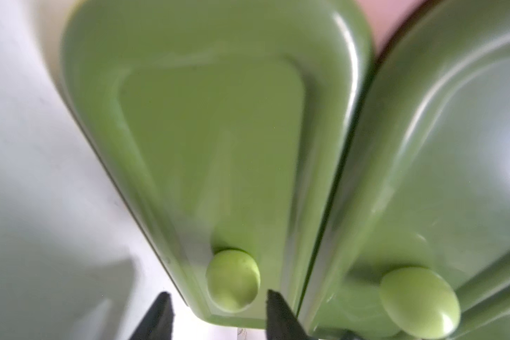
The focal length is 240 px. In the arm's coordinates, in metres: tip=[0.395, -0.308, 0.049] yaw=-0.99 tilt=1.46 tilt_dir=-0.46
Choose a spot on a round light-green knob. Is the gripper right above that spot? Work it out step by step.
Round light-green knob: pixel (418, 298)
Where the gripper would land: (227, 303)
Gap right in the image ~ 0.000 m
Gap up in the image ~ 0.006 m
Image right, in the arm's axes = (cos(yaw), sin(yaw)) = (cos(-0.99), sin(-0.99)) = (0.549, -0.836)
Image up, in the arm's axes = (-sin(yaw), cos(yaw)) = (0.836, 0.549)
Move = gap right * image right + gap up * image up = 0.000 * (0.549, -0.836) + 0.006 * (0.836, 0.549) = (0.005, 0.003) m
Target = tip + move = (0.395, -0.308) + (0.005, 0.003) = (0.400, -0.305) m
Distance to move = sqrt(0.005**2 + 0.003**2) = 0.006 m
Lined up (within 0.02 m)? 0.006 < 0.02, so yes
